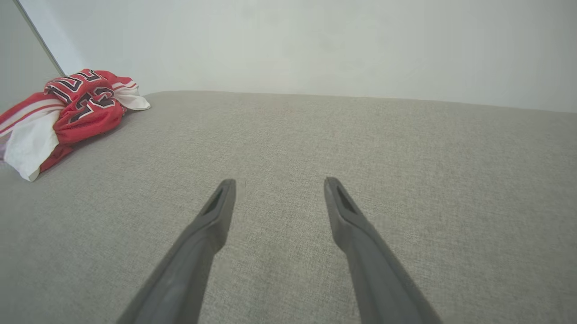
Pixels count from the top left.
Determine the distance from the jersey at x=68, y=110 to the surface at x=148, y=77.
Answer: I get 51.8 cm.
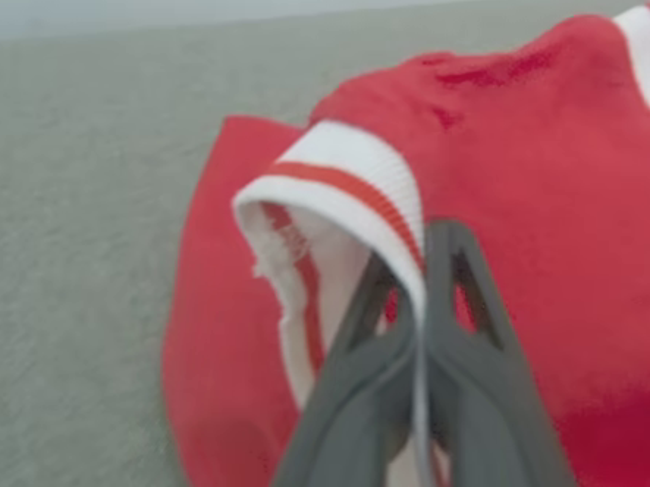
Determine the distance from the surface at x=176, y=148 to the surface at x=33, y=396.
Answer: I get 10.3 cm.
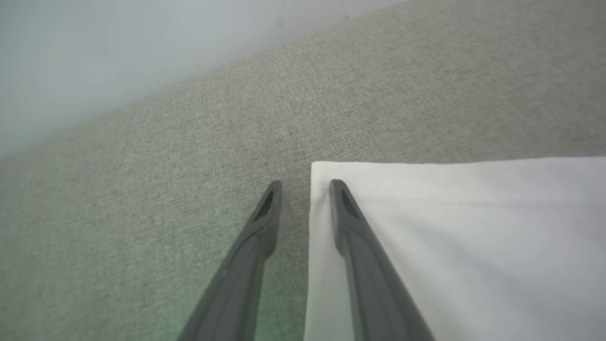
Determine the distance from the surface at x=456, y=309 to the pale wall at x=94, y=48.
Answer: I get 36.5 cm.
